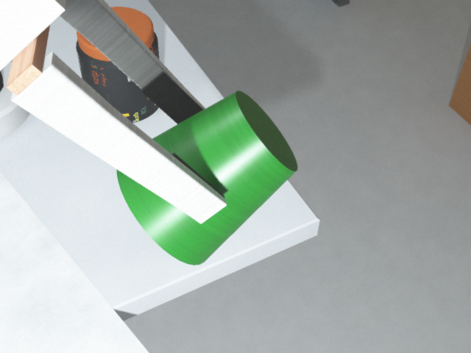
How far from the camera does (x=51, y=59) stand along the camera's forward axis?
26.1 cm

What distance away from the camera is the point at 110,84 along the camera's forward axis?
0.688m

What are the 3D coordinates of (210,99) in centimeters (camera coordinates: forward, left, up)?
(77.1, 2.9, 9.1)

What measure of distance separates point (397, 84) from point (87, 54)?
170.7cm

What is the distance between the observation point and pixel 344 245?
176.4 cm

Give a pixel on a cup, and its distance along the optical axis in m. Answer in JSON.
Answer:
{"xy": [226, 162], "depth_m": 0.344}

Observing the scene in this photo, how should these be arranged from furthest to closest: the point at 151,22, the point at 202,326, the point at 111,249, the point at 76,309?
1. the point at 202,326
2. the point at 151,22
3. the point at 111,249
4. the point at 76,309

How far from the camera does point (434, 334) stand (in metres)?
1.592

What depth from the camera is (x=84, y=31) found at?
36.6 centimetres

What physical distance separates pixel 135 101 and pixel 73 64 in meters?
0.146

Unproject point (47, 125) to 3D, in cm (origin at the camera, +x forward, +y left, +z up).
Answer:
(73.6, 21.3, 5.8)

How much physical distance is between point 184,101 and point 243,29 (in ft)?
6.794

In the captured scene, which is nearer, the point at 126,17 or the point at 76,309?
the point at 76,309

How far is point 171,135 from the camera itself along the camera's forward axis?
0.363 m

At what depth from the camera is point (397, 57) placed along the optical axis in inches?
91.07

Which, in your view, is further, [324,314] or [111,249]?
[324,314]

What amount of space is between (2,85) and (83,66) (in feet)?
0.343

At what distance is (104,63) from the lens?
2.206ft
